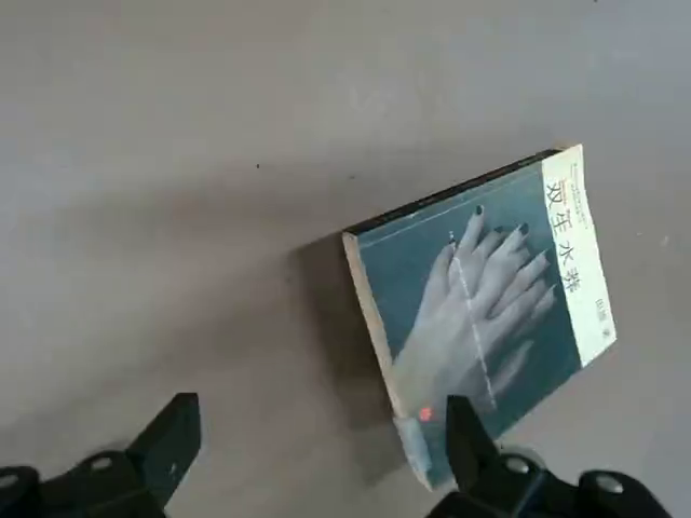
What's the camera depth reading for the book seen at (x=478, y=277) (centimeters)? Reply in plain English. Looking through the camera, the book is about 26.3 cm away.
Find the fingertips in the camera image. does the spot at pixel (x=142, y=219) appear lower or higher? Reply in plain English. The spot at pixel (x=142, y=219) is higher in the camera image.
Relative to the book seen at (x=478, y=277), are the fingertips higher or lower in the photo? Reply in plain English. In the photo, the fingertips appear lower than the book seen at (x=478, y=277).
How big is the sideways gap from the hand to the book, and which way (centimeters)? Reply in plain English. Taken left-right from the claw, the book is located 8.9 cm to the right.
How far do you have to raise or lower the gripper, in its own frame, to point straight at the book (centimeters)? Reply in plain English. In the eye-in-hand camera, the up/down gap between the gripper's aim and the book is 2.9 cm up.
